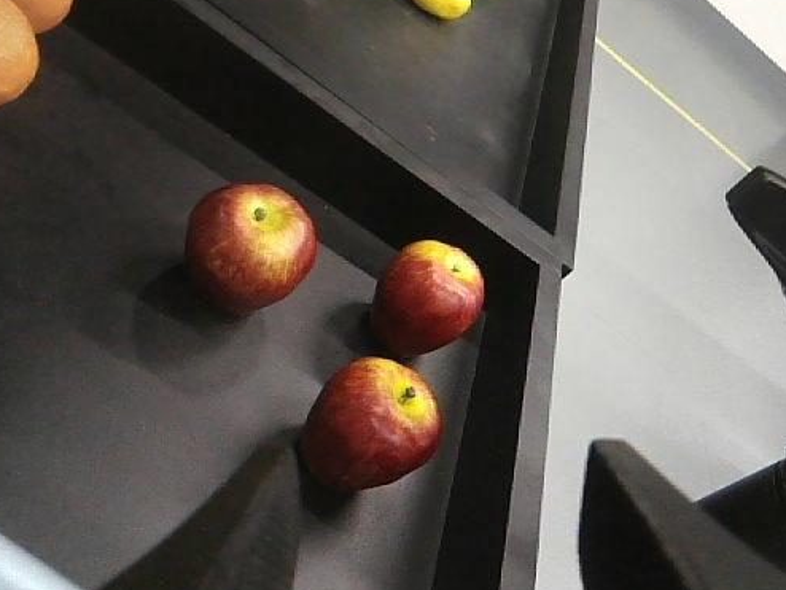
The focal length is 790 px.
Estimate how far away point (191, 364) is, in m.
0.49
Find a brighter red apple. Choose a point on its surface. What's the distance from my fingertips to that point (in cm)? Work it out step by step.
Where the fingertips would meet: pixel (450, 496), depth ≈ 12.0 cm
Brighter red apple: pixel (252, 240), depth ≈ 47.1 cm
Ahead = object depth - fingertip depth = 47.1 - 12.0 = 35.1 cm
Right of the fingertips ≈ -11.7 cm
Down from the fingertips ≈ -6.5 cm
Straight-line distance = √(ahead² + right² + down²) = √(35.1² + (-11.7)² + (-6.5)²) = 37.6 cm
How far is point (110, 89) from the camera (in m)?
0.60
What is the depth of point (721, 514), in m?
0.48
